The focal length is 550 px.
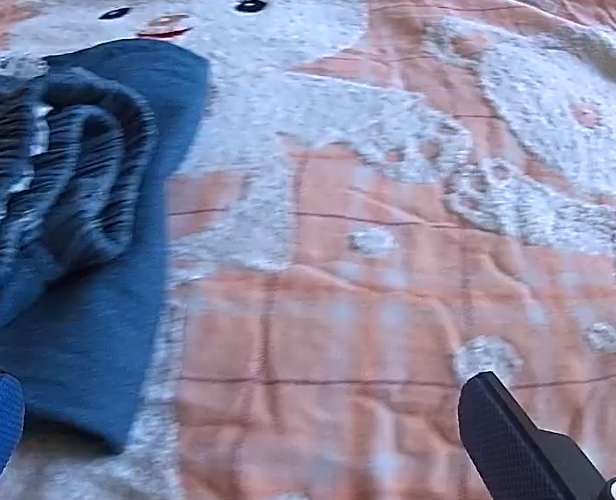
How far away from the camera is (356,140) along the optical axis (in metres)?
0.268

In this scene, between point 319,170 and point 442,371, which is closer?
point 442,371

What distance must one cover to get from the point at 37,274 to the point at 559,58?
344 millimetres

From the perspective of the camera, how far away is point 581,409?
0.550 ft

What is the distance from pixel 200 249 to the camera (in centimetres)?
22.1

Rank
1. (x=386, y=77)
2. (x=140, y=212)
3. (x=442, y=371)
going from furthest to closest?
(x=386, y=77) > (x=140, y=212) > (x=442, y=371)

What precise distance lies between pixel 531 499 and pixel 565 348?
12.0 cm

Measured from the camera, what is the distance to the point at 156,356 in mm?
192

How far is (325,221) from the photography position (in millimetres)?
233

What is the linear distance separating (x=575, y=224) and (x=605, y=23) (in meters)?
0.268

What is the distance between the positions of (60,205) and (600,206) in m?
0.243

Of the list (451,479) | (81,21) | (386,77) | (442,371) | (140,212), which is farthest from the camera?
(81,21)

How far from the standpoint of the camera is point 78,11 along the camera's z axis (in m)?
0.412

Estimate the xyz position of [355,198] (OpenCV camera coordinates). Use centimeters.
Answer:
(2.2, -2.3, 24.3)

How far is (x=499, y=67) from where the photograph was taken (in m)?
0.318

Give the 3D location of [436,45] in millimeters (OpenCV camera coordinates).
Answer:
(92, -140, 351)

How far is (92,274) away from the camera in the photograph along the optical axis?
185mm

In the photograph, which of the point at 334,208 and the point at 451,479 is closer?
the point at 451,479

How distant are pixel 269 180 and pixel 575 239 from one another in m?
0.144

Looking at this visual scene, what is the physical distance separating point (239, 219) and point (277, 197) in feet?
0.069

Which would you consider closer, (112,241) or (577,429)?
(577,429)

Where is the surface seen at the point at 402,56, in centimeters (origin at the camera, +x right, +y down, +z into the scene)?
(6.6, -12.9, 34.5)

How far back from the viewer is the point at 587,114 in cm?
28.3
